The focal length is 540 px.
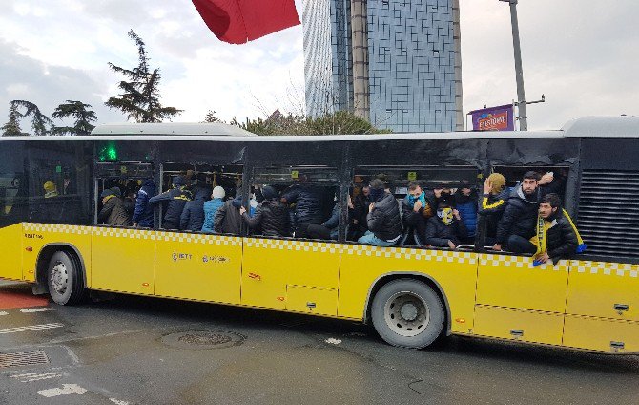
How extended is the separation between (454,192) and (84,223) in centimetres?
639

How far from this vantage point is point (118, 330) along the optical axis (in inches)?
314

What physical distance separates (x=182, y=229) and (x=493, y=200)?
486 centimetres

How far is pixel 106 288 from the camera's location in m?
9.38

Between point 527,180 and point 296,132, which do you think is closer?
point 527,180

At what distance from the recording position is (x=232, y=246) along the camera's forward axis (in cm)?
842

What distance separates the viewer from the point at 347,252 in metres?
7.69

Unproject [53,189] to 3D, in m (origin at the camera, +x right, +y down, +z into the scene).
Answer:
(-4.76, -0.23, 9.69)

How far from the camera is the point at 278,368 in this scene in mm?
6359

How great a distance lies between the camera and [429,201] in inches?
288

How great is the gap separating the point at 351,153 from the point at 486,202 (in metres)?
1.98

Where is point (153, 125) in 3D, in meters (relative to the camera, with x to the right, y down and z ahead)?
(-2.90, -1.34, 9.42)

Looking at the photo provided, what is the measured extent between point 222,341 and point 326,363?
1706mm

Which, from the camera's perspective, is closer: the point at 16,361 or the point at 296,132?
the point at 16,361

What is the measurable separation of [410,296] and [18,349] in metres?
5.11

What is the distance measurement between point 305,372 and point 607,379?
3627mm

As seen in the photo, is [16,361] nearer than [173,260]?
Yes

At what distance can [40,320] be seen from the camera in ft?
27.6

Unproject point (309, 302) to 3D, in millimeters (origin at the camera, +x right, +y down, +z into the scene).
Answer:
(-147, 1460, 7910)

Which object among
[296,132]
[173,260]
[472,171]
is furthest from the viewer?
[296,132]

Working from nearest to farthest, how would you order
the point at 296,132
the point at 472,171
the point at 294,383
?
1. the point at 294,383
2. the point at 472,171
3. the point at 296,132

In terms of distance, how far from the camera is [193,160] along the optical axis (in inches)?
344

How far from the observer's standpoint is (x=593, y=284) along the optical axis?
21.4ft
